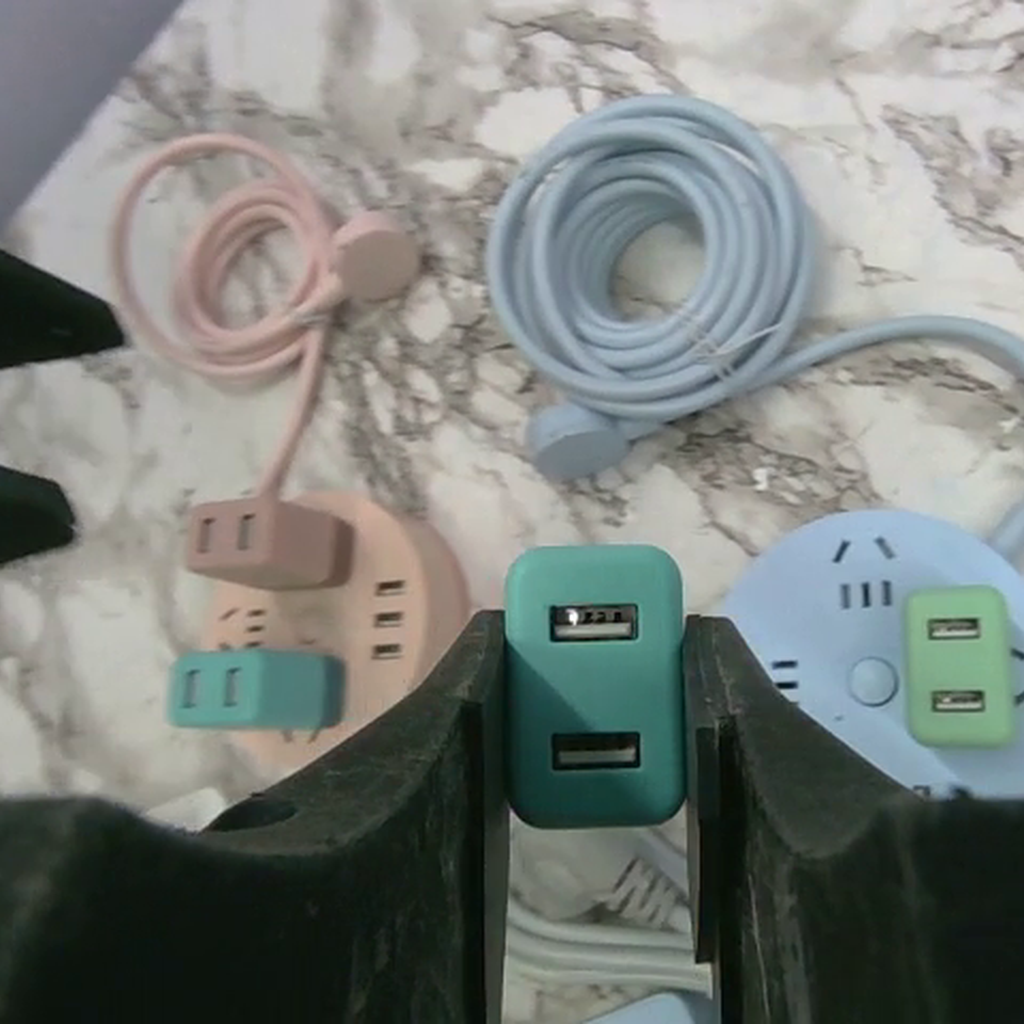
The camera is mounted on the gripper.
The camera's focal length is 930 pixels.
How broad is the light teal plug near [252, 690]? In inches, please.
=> 1.0 inches
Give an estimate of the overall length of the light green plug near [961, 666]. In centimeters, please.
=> 3.9 centimeters
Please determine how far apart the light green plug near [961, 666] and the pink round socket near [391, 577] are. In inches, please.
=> 8.4 inches
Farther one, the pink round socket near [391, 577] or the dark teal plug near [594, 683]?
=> the pink round socket
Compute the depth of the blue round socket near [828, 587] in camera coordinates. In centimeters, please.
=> 29.1 centimeters
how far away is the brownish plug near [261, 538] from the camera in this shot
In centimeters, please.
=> 31.7 centimeters
